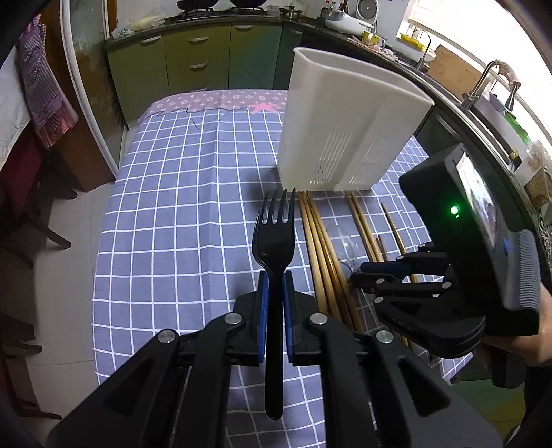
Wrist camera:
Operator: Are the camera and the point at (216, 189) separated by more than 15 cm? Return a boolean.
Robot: true
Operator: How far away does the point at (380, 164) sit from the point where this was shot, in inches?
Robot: ~9.0 in
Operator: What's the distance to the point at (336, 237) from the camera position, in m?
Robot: ~0.236 m
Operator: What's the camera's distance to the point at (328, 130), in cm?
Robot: ~17.5 cm
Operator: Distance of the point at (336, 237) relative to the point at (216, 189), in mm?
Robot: ~152 mm
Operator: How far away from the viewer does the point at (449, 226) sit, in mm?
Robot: ~74 mm
